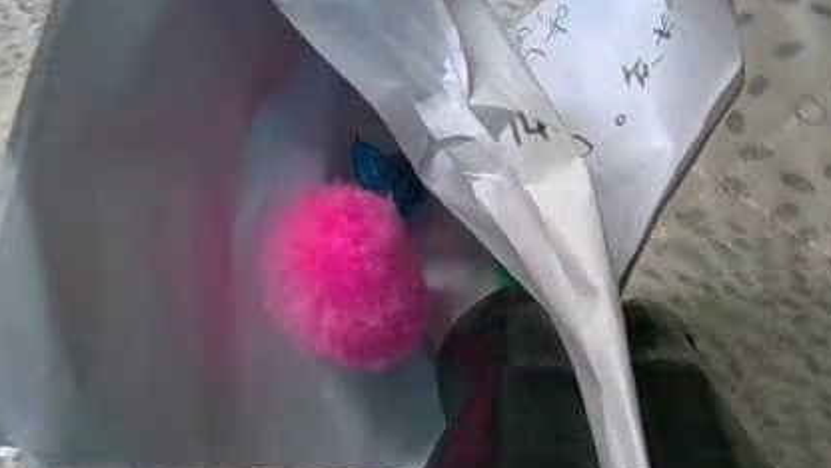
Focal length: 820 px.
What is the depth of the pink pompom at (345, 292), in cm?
10.4
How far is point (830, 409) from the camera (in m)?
0.17
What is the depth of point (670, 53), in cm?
10.9
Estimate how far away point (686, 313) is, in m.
0.18
